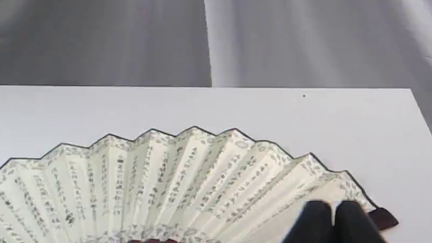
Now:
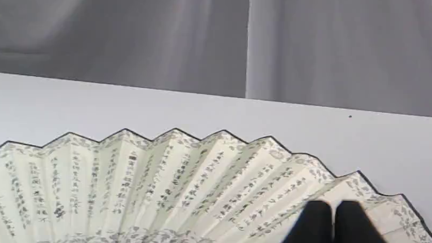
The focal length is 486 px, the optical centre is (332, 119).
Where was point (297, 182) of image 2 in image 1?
[261, 169]
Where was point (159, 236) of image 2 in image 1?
[154, 230]
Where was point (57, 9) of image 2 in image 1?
out of view
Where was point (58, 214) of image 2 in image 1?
[69, 221]
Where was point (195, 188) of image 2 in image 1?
[177, 184]
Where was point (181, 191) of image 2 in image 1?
[166, 189]
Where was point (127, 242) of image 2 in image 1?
[130, 239]
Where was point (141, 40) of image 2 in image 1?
[101, 15]
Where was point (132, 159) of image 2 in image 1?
[120, 162]
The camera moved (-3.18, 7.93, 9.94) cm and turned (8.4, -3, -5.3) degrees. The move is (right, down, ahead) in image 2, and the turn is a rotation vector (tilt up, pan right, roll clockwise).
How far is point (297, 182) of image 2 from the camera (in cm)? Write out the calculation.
Match in image 1: (261, 169)
Lens distortion: small
Corrected for the turn = (261, 169) rotated by (-8.4, 3, 5.3) degrees = (278, 236)
Shift in y = 236 - 182 = 54 px
Pixels from centre = 236 - 119 = 117 px
Depth = (focal length × move down - pixels from centre × move ahead) / shift = (486 × 7.93 - 117 × 9.94) / 54 = (3853.98 - 1162.98) / 54 = 2691 / 54 = 49.8 cm
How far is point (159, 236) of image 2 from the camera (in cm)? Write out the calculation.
Match in image 1: (154, 230)
Lens distortion: small
Corrected for the turn = (154, 230) rotated by (-8.4, 3, 5.3) degrees = (162, 289)
Shift in y = 289 - 236 = 53 px
Pixels from centre = 289 - 119 = 170 px
Depth = (focal length × move down - pixels from centre × move ahead) / shift = (486 × 7.93 - 170 × 9.94) / 53 = (3853.98 - 1689.8) / 53 = 2164.18 / 53 = 40.8 cm
